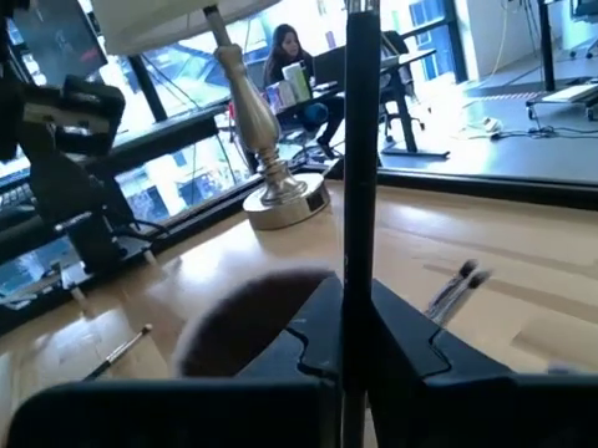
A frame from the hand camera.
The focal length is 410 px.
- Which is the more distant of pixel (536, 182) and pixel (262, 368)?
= pixel (536, 182)
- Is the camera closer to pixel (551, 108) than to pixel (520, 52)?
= yes
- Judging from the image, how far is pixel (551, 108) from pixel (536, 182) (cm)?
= 369.4
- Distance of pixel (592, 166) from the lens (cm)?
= 227.8
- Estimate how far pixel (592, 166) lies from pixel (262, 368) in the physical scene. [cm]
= 283.0
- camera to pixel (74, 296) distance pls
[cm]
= 58.5
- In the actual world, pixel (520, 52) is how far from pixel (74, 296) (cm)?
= 582.4
